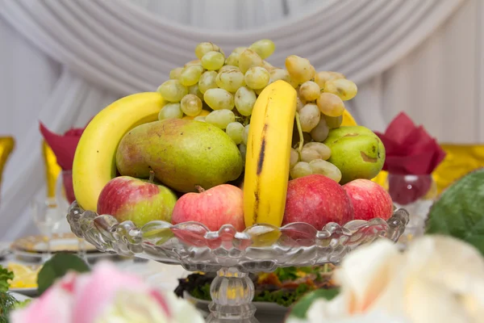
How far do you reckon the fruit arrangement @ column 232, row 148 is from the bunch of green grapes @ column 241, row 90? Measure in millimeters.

Around 79 millimeters, point to point.

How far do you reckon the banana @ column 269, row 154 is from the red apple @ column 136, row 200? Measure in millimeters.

Around 133 millimeters, point to point.

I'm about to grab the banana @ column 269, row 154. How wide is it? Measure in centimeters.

About 3.8 centimeters across.

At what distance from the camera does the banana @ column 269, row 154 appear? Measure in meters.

That's 0.802 meters.

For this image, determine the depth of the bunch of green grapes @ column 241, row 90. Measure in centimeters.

The depth is 91.5 centimeters.

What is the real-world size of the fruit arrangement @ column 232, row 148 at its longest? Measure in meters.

Best guess, 0.300 meters.

